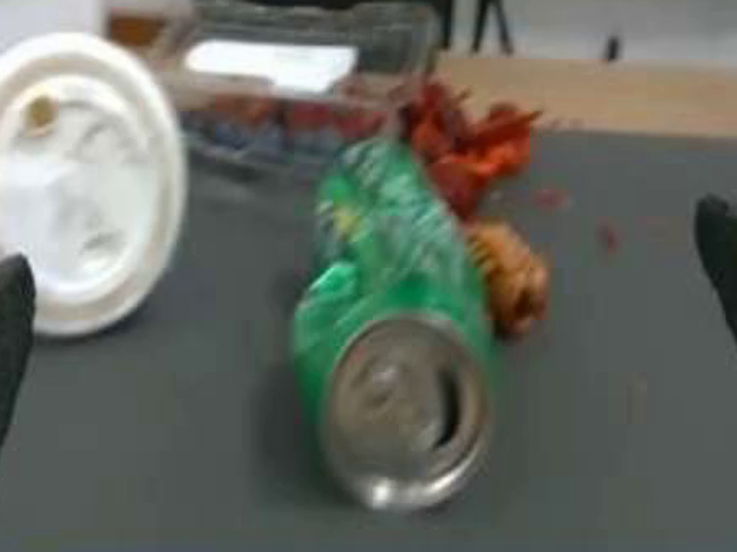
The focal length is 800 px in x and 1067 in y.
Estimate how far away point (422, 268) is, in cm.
25.4
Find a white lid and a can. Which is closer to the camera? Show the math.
White lid: pixel (67, 162), depth ~ 30.6 cm
Can: pixel (389, 337), depth ~ 23.9 cm
Compare the depths: 23.9 < 30.6
Closer to the camera: can
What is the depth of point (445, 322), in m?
0.235
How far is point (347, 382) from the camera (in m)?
0.246
